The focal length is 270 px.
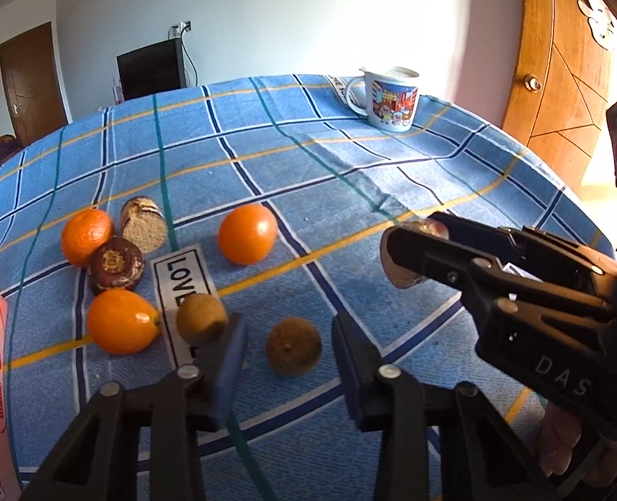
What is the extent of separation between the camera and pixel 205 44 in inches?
44.30

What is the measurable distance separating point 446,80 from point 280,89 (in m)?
0.87

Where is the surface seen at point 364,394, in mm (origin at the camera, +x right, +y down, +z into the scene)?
(17, 42, 70)

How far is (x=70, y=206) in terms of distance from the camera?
8.03 inches

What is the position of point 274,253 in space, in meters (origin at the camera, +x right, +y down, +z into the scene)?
(-0.022, 0.002, 0.175)

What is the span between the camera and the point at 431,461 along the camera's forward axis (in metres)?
0.09

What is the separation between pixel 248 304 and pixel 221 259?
41 mm

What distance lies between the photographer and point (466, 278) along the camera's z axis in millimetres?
89

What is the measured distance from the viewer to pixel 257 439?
9.4 centimetres

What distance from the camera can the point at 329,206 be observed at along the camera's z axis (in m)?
0.21

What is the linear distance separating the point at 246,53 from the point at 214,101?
44.51 inches

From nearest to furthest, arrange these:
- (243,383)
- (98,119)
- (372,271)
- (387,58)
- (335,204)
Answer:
(243,383) → (372,271) → (335,204) → (98,119) → (387,58)

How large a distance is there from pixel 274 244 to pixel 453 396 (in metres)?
0.14

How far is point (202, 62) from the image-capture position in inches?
47.70

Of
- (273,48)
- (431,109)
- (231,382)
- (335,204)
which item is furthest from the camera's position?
(273,48)

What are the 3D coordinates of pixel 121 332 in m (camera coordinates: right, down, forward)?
(-0.089, 0.039, 0.101)

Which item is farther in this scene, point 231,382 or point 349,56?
point 349,56

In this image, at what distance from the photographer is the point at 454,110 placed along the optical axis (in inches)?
14.43

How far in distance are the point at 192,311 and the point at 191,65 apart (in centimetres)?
174.6

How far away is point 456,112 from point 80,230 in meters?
0.52

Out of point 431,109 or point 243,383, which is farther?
point 431,109

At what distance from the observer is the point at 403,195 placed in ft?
0.76

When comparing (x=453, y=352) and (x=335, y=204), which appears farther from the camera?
(x=335, y=204)
